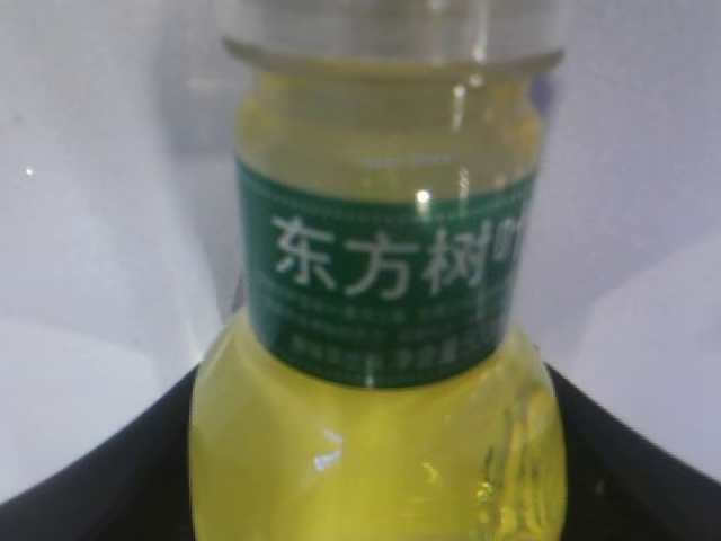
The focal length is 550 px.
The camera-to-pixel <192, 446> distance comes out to 88 mm.
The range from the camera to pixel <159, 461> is 82 mm.
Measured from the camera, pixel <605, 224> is 121 mm away.
